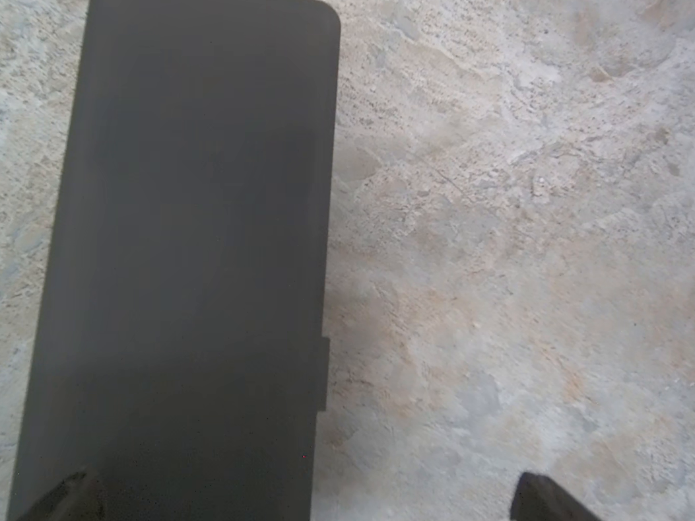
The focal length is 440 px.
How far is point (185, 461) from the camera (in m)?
0.102
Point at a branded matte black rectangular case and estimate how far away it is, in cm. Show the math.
Position in the image: (181, 350)
Endpoints: (45, 279), (321, 308)
Apparent size = sqrt((321 - 45)^2 + (308 - 279)^2) = 278 px
Real size: about 6.6 cm
Depth = focal length * real size / apparent size = 440 * 6.6 / 278 = 10.4 cm
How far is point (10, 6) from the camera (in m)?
0.133
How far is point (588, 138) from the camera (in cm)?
16.8
